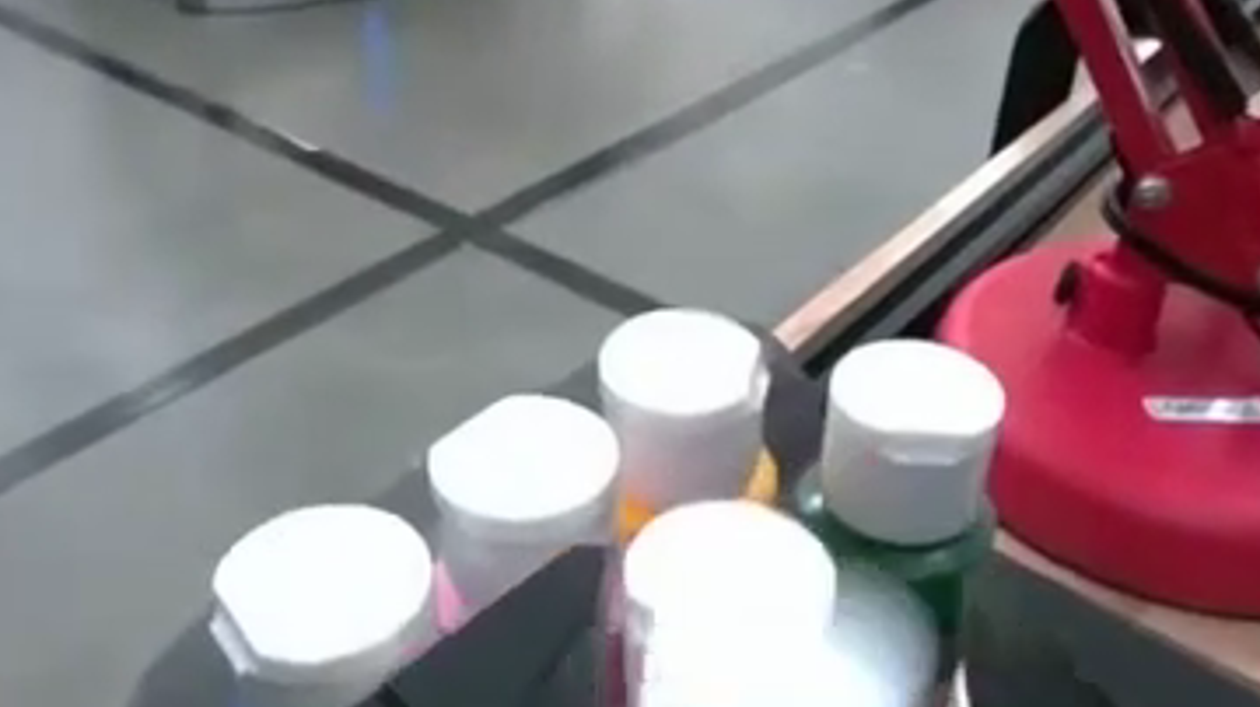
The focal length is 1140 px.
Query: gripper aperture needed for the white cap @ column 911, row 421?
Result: approximately 0.025 metres
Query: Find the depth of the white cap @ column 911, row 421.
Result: approximately 0.170 metres
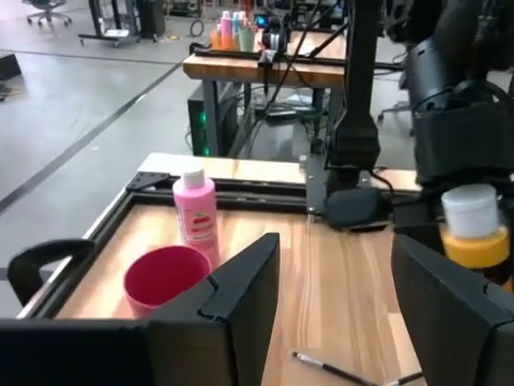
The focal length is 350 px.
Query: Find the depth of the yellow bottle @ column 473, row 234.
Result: approximately 0.190 metres
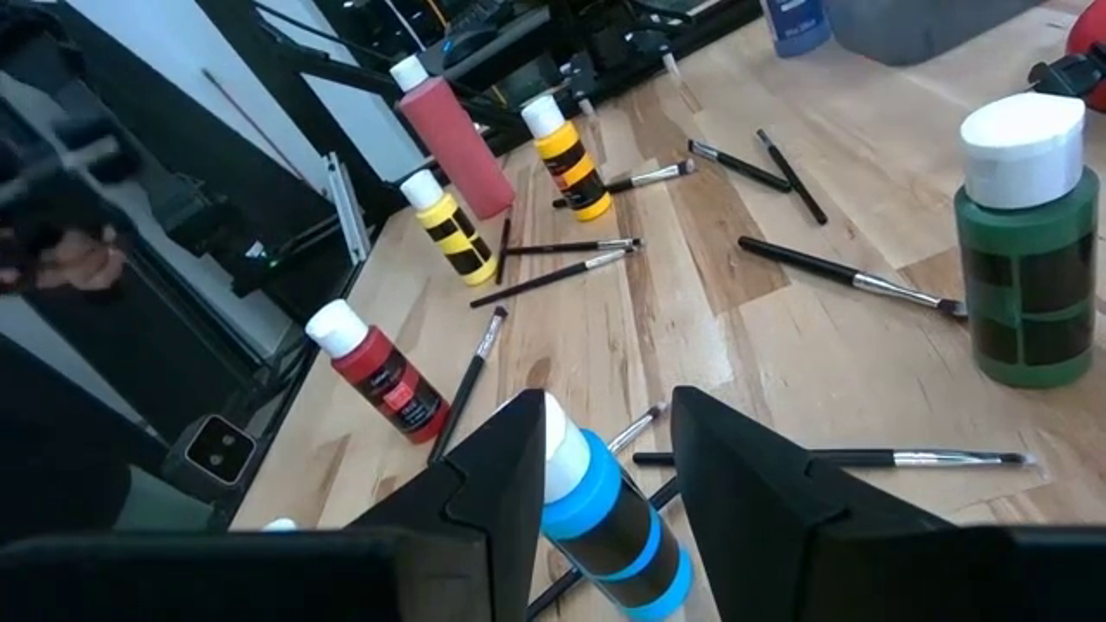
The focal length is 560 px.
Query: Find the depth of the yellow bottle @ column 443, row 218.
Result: approximately 0.437 metres
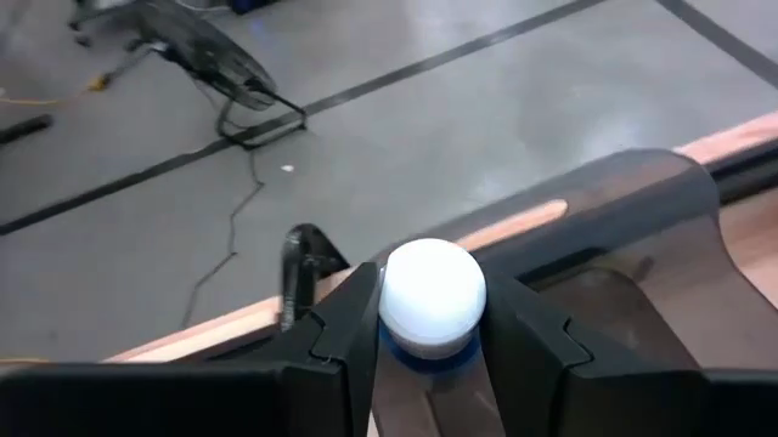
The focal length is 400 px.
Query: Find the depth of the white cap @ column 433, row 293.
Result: approximately 0.091 metres
